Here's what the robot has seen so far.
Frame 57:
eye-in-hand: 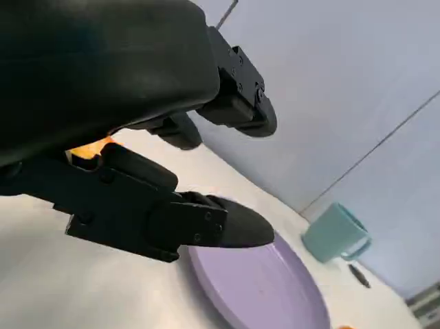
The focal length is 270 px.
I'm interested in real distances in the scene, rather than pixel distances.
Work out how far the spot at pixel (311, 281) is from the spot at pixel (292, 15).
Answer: 44.3 cm
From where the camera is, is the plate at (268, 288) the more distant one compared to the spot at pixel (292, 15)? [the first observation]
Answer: No
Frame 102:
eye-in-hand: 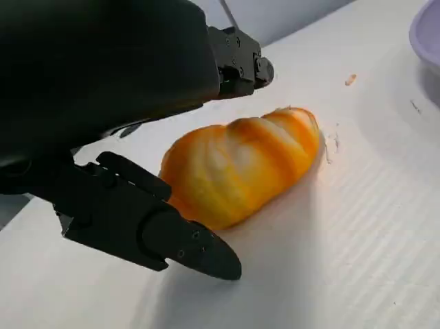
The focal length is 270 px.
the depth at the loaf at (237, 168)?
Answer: 12.9 cm
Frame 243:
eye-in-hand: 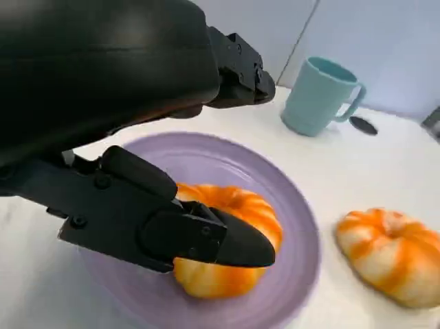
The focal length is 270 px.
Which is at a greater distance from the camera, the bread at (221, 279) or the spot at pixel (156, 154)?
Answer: The spot at pixel (156, 154)
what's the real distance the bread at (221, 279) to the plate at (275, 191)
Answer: 13.5 cm
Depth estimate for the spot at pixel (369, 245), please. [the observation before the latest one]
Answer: 10.0 cm
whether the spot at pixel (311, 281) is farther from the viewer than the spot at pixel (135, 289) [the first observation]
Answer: Yes
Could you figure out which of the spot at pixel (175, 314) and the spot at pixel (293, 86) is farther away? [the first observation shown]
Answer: The spot at pixel (293, 86)
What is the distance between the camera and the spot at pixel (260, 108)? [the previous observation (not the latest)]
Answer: 25.6 cm
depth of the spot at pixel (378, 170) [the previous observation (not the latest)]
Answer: 12.5 cm
